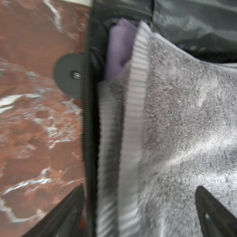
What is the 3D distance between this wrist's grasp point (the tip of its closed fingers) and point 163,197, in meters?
0.045

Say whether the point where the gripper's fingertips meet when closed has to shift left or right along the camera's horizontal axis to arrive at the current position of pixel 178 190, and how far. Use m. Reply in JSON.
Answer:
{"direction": "right", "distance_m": 0.046}

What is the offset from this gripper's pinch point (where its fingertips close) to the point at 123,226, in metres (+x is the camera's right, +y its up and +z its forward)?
(-0.010, -0.036, 0.022)

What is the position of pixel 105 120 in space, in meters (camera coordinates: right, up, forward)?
(-0.011, -0.002, 0.131)

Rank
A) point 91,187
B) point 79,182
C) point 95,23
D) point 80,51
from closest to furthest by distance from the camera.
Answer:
1. point 91,187
2. point 95,23
3. point 79,182
4. point 80,51

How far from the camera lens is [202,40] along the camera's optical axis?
0.611 ft

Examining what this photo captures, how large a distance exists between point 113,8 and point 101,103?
0.354 feet

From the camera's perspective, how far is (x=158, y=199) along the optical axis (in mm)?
122

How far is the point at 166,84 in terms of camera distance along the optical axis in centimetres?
12.5

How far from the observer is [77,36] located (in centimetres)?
25.2

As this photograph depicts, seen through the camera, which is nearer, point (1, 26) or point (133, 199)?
point (133, 199)

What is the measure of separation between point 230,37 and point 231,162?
0.176 meters

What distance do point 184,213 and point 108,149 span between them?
94 mm

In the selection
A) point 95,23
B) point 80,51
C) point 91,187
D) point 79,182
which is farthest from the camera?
point 80,51

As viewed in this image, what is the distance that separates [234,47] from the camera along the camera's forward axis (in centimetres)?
19.3

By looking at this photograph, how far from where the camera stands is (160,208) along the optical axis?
0.395 feet

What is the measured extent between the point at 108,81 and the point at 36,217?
0.204m

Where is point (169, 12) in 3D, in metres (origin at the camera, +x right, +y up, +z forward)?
(0.064, 0.126, 0.159)

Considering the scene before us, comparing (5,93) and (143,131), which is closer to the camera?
(143,131)

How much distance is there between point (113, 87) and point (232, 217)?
0.133 meters

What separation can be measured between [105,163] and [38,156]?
0.478ft

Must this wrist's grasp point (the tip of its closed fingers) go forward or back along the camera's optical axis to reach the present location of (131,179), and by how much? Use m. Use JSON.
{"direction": "forward", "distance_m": 0.024}

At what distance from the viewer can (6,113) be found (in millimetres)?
222

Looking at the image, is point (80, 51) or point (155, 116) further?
point (80, 51)

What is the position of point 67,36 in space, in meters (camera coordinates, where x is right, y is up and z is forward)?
(-0.086, 0.134, 0.250)

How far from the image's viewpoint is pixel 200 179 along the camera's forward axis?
13.0 centimetres

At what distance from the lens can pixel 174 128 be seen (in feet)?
0.408
